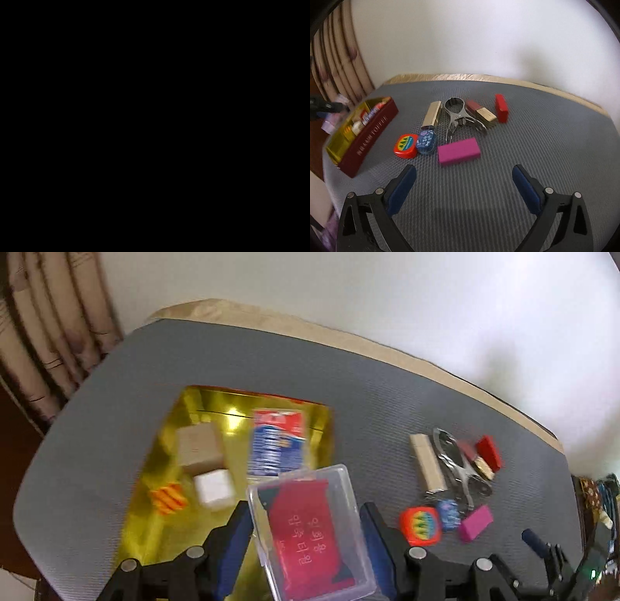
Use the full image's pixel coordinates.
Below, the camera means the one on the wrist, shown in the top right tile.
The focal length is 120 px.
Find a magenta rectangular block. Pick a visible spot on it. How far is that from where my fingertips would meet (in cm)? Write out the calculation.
Where the fingertips would meet: at (464, 165), depth ≈ 12.9 cm
Magenta rectangular block: at (458, 151), depth ≈ 18.8 cm
Forward = object depth − fingertip depth = 18.8 − 12.9 = 5.9 cm
Right of the fingertips ≈ -0.8 cm
Down from the fingertips ≈ -0.6 cm
Total distance = √(forward² + right² + down²) = √(5.9² + (-0.8)² + (-0.6)²) = 6.0 cm
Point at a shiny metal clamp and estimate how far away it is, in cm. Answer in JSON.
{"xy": [458, 116], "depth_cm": 23.9}
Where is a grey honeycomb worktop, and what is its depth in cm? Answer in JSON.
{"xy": [533, 139], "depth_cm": 21.6}
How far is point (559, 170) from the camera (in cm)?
16.2
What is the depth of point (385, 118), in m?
0.258
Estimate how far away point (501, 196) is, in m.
0.155
